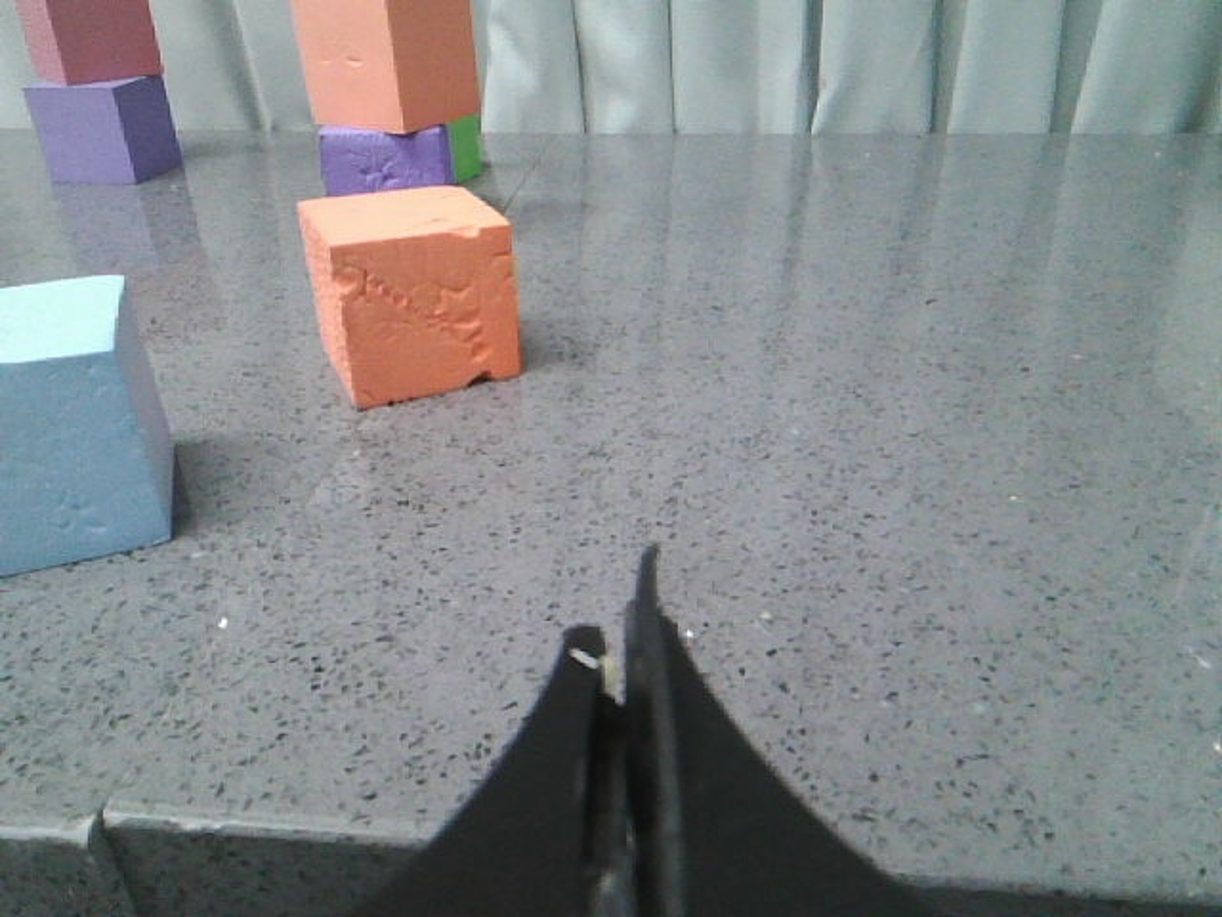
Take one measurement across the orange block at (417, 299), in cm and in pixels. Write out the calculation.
Real size: about 7.6 cm
Endpoints: (399, 192), (434, 391)
Size in pixels = sqrt((434 - 399)^2 + (391 - 192)^2) = 202 px
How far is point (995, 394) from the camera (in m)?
0.336
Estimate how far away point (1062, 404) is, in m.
0.328
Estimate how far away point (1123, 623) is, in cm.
23.0
